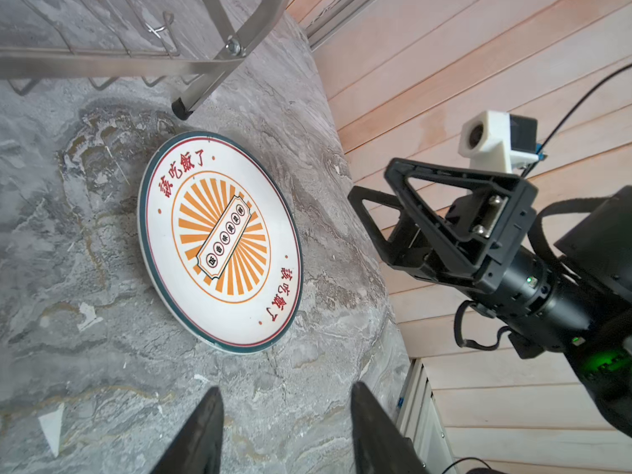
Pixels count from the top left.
From the jaws, how far left or right is the plate at [220, 245]? Round it. Tell me briefly.
Answer: Approximately 0.06 meters to the left.
How far must you still advance to be level with the plate at [220, 245]? Round it. Tell me briefly.
Answer: Roughly 0.15 meters ahead of the tips.
